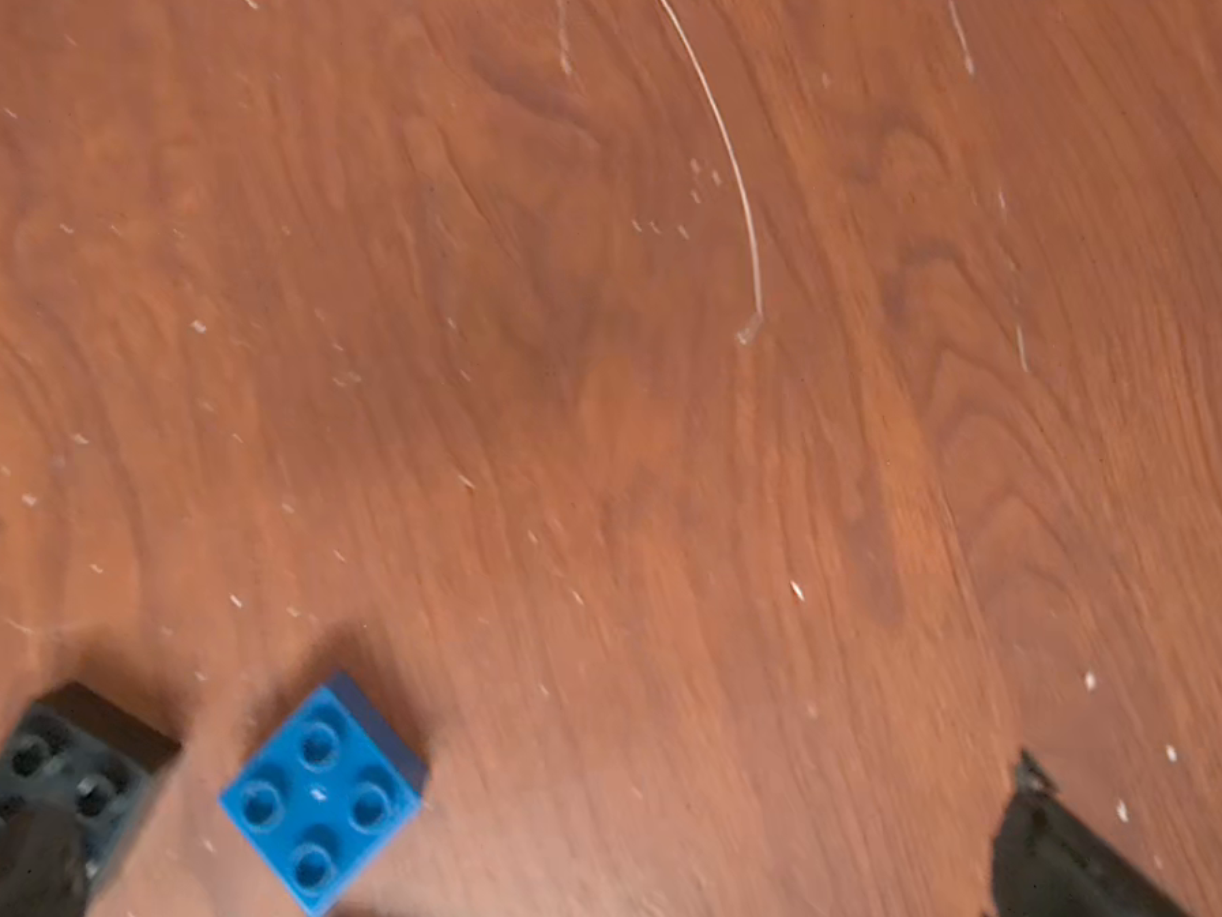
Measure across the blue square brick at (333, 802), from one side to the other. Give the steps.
Real size ≈ 3.3 cm
Edge pixels: (267, 738), (382, 849)
Size in pixels = sqrt((382 - 267)^2 + (849 - 738)^2) = 160 px
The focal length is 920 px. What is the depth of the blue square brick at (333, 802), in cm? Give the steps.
Depth = focal length * real size / size in pixels = 920 * 3.3 / 160 = 19.0 cm
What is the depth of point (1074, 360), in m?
0.232
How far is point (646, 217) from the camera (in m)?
0.233
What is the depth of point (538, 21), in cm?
24.1
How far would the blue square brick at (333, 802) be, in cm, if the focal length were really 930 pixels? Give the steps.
Depth = focal length * real size / size in pixels = 930 * 3.3 / 160 = 19.2 cm
